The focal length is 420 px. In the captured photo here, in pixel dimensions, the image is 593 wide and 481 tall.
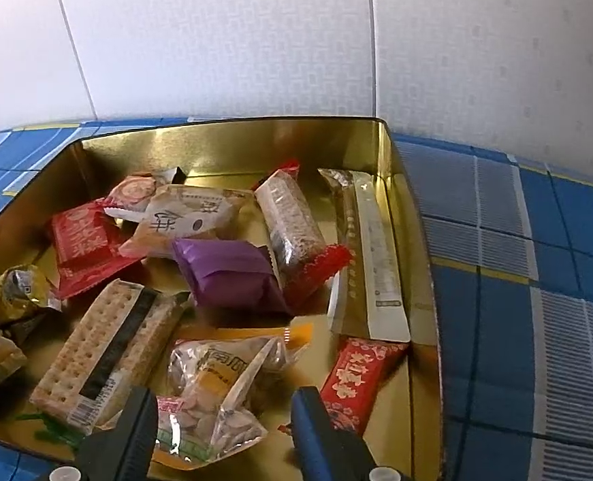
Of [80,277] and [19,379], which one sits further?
[80,277]

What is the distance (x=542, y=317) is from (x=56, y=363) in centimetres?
27.6

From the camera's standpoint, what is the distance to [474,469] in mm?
155

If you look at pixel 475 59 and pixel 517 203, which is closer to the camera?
pixel 517 203

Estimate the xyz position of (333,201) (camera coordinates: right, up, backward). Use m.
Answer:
(0.026, 0.028, -0.291)

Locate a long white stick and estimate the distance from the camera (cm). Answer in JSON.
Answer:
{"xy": [373, 267], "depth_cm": 23.7}

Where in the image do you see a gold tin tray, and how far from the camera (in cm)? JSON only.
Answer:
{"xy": [427, 301], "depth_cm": 17.5}

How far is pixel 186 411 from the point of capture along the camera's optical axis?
146mm

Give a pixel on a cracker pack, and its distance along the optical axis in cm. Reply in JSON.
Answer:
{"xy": [104, 348], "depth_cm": 18.6}

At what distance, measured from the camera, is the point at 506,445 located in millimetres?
162

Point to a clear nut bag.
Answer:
[216,403]

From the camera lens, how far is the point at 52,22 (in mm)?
440

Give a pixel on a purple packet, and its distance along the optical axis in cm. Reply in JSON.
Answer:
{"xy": [230, 273], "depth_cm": 21.1}

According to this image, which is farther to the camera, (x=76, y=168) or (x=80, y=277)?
(x=76, y=168)

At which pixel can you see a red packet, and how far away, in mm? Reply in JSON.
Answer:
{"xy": [84, 243], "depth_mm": 252}

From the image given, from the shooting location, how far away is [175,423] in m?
0.14

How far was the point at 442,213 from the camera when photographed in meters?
0.30

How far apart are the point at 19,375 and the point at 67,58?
46.2 centimetres

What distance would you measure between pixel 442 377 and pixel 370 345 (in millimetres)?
57

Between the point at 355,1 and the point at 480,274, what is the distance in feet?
0.93

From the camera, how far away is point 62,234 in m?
0.26

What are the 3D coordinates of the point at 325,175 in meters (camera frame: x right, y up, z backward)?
(0.022, 0.049, -0.317)

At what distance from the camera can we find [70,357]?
0.18 meters
